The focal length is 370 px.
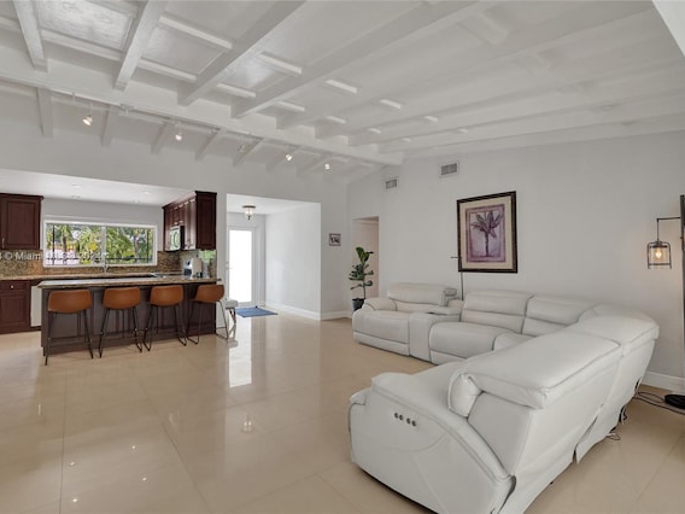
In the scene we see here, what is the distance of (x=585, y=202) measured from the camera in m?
4.51

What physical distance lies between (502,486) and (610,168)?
13.5ft

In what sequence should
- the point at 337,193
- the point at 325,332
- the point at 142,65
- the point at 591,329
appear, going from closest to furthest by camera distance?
the point at 591,329 < the point at 142,65 < the point at 325,332 < the point at 337,193

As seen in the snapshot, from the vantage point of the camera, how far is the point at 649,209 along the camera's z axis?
4.07 metres

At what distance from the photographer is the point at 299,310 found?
325 inches

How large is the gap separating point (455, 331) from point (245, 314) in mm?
5209

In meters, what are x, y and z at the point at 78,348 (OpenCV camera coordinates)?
(-3.68, 1.27, 5.04)

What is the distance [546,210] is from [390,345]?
273 cm

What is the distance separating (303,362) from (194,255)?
12.0 ft

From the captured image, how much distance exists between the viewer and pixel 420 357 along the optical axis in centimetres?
487

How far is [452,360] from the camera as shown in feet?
14.7

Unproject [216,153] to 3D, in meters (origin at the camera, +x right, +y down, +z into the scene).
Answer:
(-2.13, -1.74, 6.16)

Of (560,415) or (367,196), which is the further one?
(367,196)

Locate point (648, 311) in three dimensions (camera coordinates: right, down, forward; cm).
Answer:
(329, 59, 406)

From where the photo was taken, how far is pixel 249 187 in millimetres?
6648

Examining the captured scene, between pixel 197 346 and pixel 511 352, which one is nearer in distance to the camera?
pixel 511 352

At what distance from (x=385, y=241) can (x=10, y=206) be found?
21.6ft

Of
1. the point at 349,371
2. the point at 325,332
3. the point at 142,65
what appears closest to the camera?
the point at 142,65

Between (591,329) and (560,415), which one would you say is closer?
(560,415)

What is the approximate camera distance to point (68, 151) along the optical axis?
4.98 metres

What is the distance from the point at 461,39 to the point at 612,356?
2.61m

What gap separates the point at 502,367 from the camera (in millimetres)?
1731

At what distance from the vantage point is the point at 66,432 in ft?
9.10
